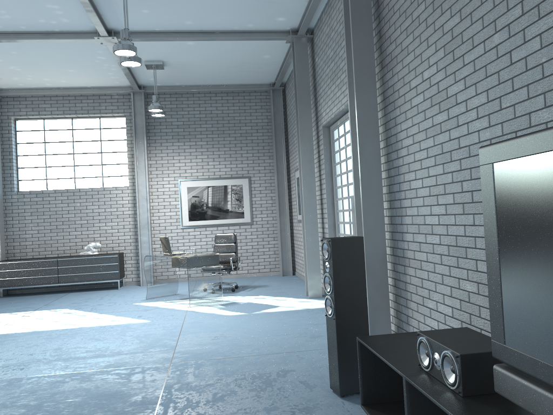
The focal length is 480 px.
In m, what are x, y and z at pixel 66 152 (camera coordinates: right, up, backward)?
(-4.30, 1.12, -9.82)

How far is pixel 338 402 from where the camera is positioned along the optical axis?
121 inches

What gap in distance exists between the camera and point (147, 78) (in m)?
9.15

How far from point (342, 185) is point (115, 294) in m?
4.67

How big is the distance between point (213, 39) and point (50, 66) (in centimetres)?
315

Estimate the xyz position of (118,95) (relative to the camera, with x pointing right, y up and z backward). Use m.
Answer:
(-3.23, 2.28, -9.79)

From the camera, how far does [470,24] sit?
9.61 feet

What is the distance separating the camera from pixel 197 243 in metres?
9.91

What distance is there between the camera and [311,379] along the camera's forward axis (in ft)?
11.6

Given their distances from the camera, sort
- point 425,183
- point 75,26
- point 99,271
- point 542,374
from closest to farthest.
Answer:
point 542,374 → point 425,183 → point 75,26 → point 99,271

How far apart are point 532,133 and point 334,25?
16.4 ft

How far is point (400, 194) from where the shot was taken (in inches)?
163

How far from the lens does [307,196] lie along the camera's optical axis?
7058 millimetres

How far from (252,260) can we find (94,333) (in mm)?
4825

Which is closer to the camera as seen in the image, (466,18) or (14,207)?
(466,18)

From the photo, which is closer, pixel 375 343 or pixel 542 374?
pixel 542 374

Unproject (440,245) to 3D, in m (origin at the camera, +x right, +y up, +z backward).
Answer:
(1.19, -0.27, -3.47)

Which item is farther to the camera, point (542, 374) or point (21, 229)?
point (21, 229)

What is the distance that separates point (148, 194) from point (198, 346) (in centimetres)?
542

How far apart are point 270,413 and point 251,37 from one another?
18.4 feet

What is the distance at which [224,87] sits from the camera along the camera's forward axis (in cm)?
987

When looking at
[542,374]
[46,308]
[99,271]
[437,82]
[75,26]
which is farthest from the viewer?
[99,271]

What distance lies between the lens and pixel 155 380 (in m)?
3.71
